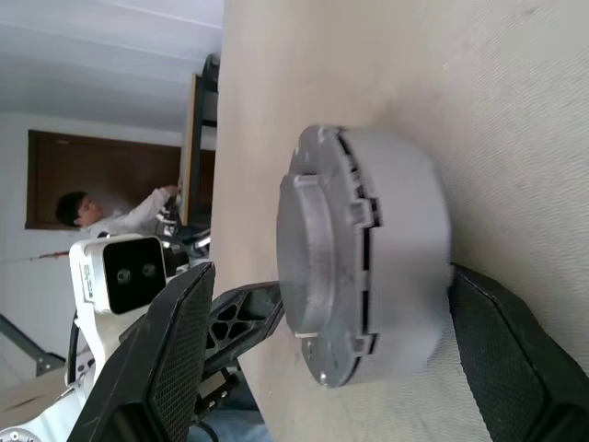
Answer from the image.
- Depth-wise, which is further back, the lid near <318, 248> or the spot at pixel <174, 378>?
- the lid near <318, 248>
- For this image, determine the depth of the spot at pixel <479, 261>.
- roughly 3.9 in
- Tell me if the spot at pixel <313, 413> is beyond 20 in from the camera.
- no
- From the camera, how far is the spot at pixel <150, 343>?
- roughly 2.7 in
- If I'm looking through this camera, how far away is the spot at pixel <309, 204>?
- roughly 3.9 in
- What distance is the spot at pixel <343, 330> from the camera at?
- roughly 3.6 in
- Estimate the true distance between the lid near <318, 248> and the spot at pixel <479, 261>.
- roughly 1.8 in
